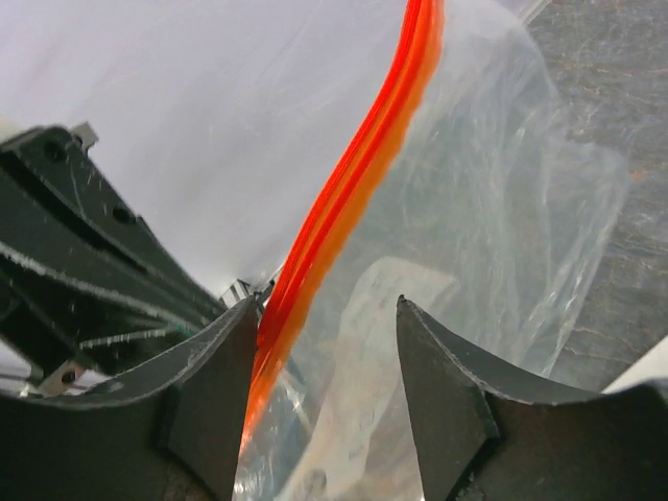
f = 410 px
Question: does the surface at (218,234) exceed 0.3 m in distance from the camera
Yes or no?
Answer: yes

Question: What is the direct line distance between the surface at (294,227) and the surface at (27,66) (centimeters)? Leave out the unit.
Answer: 40.4

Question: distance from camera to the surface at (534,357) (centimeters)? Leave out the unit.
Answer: 39.6

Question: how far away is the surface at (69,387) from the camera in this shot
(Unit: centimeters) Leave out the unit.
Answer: 18.0

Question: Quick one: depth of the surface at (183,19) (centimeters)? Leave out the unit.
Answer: 44.5

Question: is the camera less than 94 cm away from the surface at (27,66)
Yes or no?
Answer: yes

